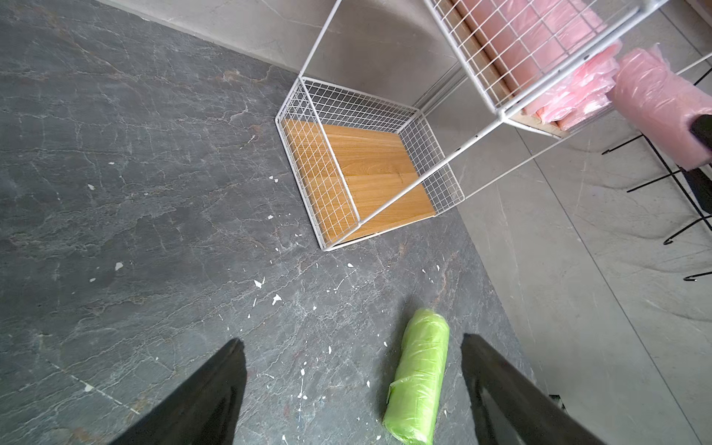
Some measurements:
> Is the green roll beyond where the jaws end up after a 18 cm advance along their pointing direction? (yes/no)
No.
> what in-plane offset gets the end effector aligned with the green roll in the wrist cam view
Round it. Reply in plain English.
To center the green roll on the tool axis, the gripper moves 6 cm right and 20 cm down.
